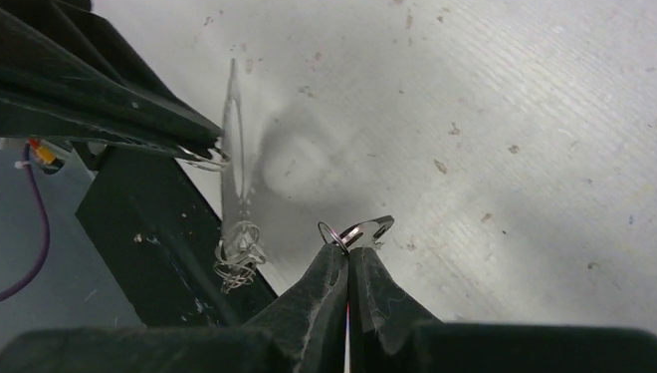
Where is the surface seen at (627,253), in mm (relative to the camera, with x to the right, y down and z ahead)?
(158, 35, 216)

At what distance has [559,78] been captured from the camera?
234 mm

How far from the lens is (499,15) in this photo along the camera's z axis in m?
0.252

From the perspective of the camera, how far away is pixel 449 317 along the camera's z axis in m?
0.264

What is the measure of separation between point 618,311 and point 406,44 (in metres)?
0.200

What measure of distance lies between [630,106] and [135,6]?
410 millimetres

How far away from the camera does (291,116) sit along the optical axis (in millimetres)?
326

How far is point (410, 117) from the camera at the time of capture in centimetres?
27.9

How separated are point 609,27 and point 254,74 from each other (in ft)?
0.791

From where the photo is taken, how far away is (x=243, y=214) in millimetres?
349

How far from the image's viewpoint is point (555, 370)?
0.100 ft

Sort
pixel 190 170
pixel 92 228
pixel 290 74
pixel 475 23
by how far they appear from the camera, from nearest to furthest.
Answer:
pixel 475 23 → pixel 290 74 → pixel 190 170 → pixel 92 228

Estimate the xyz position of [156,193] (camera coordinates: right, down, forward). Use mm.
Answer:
(-154, 7, 399)

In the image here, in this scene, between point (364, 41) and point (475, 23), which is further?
point (364, 41)

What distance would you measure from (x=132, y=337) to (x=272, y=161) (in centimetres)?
30.3

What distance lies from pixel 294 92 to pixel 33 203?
0.363 metres

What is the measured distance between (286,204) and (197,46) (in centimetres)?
16.1

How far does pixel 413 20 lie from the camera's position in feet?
0.914

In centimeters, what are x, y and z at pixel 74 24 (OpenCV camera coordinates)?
(-10.1, -6.4, 18.0)

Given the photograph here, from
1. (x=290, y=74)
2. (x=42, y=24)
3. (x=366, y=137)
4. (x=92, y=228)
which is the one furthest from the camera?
(x=92, y=228)

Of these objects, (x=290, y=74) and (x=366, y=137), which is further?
(x=290, y=74)

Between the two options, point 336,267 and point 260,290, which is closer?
point 336,267

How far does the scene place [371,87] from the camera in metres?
0.293
